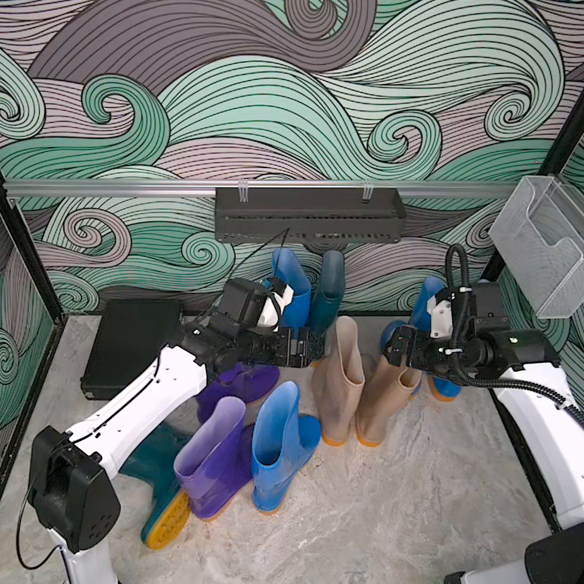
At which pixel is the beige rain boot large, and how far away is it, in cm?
(336, 394), 81.5 cm
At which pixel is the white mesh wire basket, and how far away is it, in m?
(549, 242), 0.804 m
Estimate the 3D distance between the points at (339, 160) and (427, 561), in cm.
83.2
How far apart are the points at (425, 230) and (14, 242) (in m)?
1.014
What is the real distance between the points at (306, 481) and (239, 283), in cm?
49.5
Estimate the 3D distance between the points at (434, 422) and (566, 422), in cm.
55.6
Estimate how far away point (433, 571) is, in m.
0.808
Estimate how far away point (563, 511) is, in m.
0.446
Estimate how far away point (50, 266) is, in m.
1.165
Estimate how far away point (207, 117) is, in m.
0.875
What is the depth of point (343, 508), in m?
0.884
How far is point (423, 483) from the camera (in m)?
0.915
